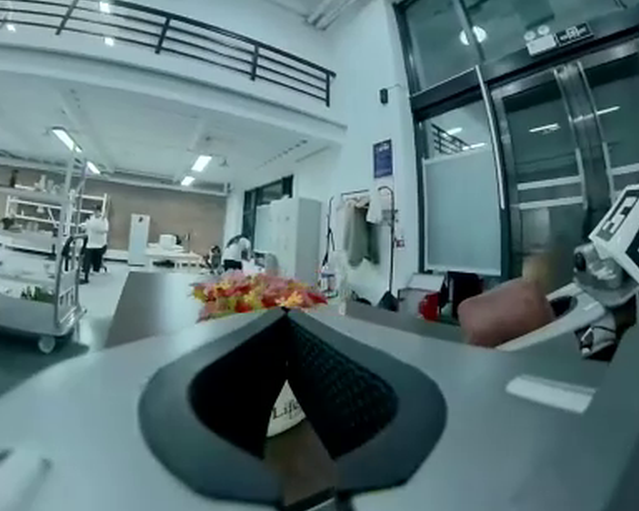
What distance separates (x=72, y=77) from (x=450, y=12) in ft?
15.40

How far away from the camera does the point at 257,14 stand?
2.64 m

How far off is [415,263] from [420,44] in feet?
9.97

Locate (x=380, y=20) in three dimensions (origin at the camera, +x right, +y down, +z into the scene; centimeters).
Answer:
(102.7, -331.8, 262.9)

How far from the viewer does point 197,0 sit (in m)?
2.07

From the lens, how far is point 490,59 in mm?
2032

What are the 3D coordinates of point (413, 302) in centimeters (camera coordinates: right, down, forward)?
(94.0, 48.8, 256.4)

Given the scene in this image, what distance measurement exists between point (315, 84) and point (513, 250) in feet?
11.52

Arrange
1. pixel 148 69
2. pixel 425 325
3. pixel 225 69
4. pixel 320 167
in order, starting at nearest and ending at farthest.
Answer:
1. pixel 425 325
2. pixel 148 69
3. pixel 225 69
4. pixel 320 167

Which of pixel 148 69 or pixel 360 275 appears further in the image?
pixel 360 275

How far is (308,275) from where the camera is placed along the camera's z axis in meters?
3.83

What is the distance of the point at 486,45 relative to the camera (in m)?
2.01

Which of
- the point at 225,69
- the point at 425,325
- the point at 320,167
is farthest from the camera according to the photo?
the point at 320,167

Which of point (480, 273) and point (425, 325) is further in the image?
point (480, 273)

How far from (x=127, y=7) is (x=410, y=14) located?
13.413 feet

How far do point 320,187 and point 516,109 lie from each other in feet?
9.46

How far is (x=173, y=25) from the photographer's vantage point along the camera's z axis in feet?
6.52

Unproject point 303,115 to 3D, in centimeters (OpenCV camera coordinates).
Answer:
(-18.4, -188.8, 305.1)

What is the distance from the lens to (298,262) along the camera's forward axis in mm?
3727

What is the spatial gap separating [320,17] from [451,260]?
4.45 m

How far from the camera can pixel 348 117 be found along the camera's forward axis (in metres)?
3.34

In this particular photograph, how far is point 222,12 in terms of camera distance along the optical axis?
231.9 centimetres
